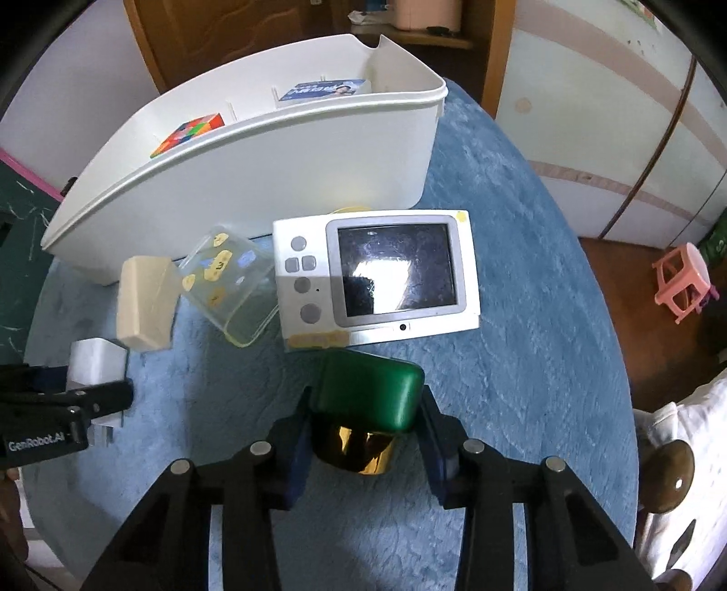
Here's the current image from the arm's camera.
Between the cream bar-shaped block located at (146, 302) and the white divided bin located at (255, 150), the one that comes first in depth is the white divided bin.
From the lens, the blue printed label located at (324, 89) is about 20 centimeters away.
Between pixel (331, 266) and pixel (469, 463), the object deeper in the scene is pixel (331, 266).
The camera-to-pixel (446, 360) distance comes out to 13 centimeters.
